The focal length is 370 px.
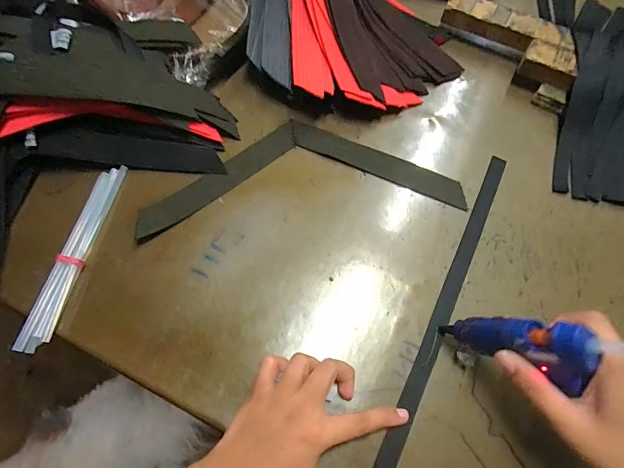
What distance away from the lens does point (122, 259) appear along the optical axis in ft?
1.192

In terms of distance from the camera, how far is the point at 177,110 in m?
0.407

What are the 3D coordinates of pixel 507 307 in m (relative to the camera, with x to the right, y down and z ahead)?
(0.185, 0.070, 0.352)

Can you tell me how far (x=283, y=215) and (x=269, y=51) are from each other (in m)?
0.190

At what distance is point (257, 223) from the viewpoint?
37.5 cm

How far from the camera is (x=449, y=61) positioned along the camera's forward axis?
47.8 cm

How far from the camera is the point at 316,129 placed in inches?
17.02

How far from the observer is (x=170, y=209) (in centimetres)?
37.7

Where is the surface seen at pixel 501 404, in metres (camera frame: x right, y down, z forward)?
(0.161, 0.145, 0.315)

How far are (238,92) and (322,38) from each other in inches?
4.56

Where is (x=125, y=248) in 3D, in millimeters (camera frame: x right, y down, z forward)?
(-184, 15, 369)

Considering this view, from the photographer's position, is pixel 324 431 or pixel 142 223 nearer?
pixel 324 431

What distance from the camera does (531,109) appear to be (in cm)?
45.5

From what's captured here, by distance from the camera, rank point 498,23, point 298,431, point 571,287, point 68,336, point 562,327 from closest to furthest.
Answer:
point 562,327 < point 298,431 < point 68,336 < point 571,287 < point 498,23

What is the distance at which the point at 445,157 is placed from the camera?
422 millimetres

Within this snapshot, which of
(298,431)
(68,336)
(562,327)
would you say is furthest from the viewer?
(68,336)

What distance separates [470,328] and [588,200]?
0.235m

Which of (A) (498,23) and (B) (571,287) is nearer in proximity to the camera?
(B) (571,287)

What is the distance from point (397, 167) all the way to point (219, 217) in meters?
0.201

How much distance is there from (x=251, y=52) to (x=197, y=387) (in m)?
0.350

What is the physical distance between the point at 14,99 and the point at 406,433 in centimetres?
44.7

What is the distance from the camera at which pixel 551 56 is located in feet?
1.420
